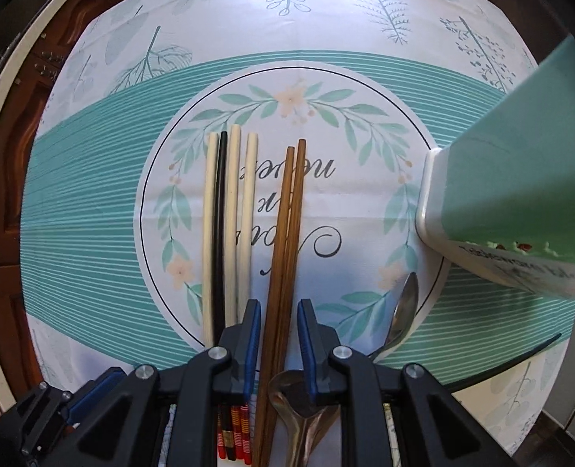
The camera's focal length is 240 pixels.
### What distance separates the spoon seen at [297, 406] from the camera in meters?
0.110 meters

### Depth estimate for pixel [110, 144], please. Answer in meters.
0.145 meters

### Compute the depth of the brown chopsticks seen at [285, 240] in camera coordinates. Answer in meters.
0.128 meters

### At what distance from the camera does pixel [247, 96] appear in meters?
0.135 meters

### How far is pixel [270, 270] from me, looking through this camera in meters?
0.129 meters

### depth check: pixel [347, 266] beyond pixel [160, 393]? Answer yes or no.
Yes

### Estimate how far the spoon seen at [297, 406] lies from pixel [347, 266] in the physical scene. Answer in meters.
0.084 meters

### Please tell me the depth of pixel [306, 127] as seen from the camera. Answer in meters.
0.130 meters

